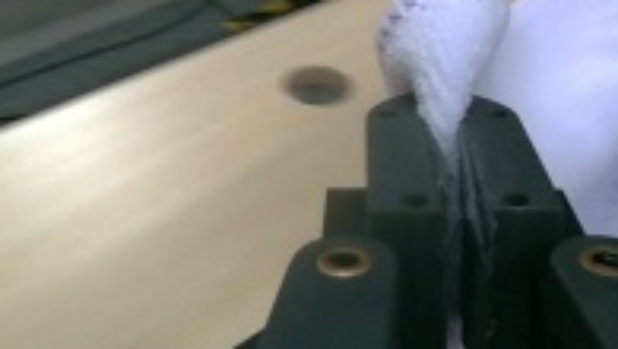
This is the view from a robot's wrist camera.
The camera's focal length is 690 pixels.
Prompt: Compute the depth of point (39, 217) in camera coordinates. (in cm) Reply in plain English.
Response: The distance between the lens and point (39, 217) is 39.6 centimetres.

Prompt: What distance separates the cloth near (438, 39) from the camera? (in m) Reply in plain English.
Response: The cloth near (438, 39) sits 0.115 metres from the camera.

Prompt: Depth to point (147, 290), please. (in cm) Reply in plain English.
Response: Along the camera's viewing axis, point (147, 290) is 36.4 centimetres out.

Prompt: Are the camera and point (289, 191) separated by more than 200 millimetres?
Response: yep

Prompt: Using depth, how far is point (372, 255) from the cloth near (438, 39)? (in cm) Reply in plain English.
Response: The straight-line distance between point (372, 255) and the cloth near (438, 39) is 5.5 centimetres.

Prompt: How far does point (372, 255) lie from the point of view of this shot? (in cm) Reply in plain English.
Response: The range from the camera to point (372, 255) is 7.2 centimetres.

